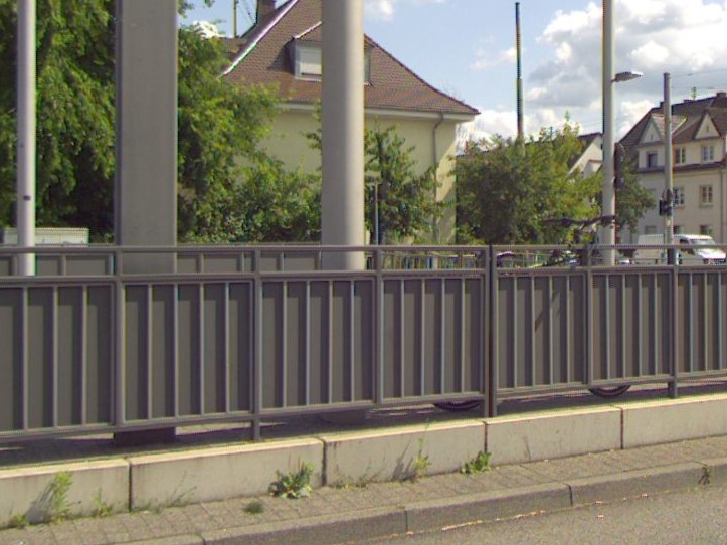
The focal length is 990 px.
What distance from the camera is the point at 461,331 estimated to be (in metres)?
5.74

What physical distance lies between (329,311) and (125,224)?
1.13m

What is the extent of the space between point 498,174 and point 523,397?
1168 inches

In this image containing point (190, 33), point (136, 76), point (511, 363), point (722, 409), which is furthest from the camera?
point (190, 33)

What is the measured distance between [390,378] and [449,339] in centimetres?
41

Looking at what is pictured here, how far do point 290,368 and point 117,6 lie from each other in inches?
77.4

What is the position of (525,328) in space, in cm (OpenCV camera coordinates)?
(97, 32, 587)

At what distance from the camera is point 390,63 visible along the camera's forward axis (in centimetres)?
3719

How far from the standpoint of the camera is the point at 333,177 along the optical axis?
5545 millimetres

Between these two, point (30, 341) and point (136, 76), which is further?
point (136, 76)

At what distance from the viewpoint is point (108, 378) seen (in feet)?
15.9

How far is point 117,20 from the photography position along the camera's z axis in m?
4.94

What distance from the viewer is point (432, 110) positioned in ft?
120

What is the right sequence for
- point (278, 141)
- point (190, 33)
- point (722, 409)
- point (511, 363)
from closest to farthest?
point (511, 363) → point (722, 409) → point (190, 33) → point (278, 141)

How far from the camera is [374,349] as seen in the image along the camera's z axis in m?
5.48

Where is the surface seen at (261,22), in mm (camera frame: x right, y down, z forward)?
(-3707, -8836, 36384)

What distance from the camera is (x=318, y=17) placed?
5.55 metres

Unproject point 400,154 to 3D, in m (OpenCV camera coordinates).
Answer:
(1.19, -3.52, 30.61)

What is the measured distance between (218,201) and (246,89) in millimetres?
3297

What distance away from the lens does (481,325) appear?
575 cm

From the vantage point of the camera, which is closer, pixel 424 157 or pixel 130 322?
pixel 130 322

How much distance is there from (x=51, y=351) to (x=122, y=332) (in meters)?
0.34

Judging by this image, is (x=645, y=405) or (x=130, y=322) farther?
(x=645, y=405)
